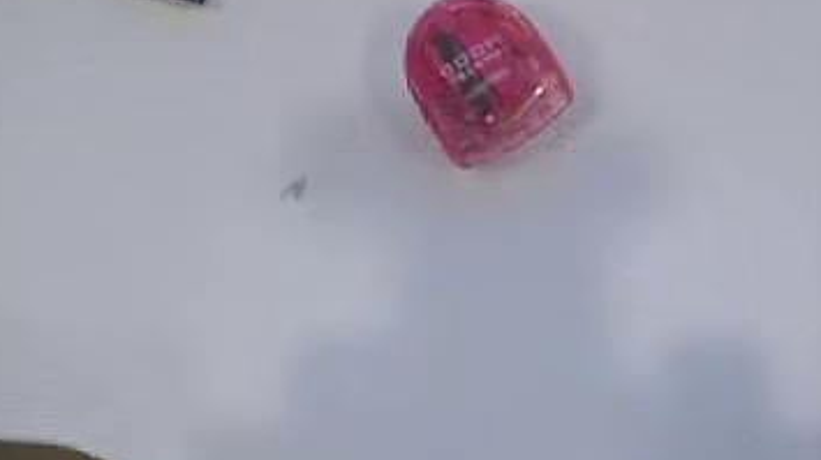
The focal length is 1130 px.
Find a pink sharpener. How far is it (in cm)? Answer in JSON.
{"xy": [489, 82], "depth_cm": 28.7}
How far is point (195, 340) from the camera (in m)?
0.298
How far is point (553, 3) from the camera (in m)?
0.305
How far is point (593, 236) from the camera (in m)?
0.294
